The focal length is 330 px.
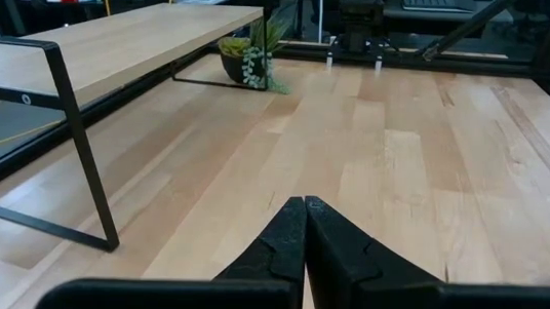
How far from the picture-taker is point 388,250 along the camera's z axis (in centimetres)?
6.8

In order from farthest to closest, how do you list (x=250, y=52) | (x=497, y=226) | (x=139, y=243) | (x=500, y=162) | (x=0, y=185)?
1. (x=250, y=52)
2. (x=500, y=162)
3. (x=0, y=185)
4. (x=497, y=226)
5. (x=139, y=243)

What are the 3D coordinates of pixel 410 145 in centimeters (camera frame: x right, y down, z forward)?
(18.3, -1.3, 45.6)

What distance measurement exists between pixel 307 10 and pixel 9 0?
4.07 meters

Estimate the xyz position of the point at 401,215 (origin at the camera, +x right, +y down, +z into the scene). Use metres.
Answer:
(0.127, 0.061, 0.339)

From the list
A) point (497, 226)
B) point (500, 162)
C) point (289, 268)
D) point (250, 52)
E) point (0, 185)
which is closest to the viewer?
point (289, 268)

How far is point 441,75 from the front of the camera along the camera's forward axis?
703mm

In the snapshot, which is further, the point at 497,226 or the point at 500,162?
the point at 500,162

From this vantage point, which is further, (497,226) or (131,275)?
(497,226)

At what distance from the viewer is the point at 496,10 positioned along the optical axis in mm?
636

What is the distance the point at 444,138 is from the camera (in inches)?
18.65

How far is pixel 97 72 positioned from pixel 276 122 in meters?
0.29

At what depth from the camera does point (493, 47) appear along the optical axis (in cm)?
79.0

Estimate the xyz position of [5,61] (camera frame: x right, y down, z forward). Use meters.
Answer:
(-0.242, -0.084, 0.284)

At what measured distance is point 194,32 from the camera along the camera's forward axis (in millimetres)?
383

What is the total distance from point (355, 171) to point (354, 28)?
1.467ft

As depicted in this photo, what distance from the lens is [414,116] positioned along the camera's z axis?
53.5cm

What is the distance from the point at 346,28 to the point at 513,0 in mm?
304

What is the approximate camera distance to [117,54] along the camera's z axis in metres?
0.30

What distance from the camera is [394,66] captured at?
2.431 feet

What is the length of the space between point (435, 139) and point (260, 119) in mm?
255

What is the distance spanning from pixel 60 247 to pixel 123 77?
6.51 inches

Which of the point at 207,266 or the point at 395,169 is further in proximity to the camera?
the point at 395,169
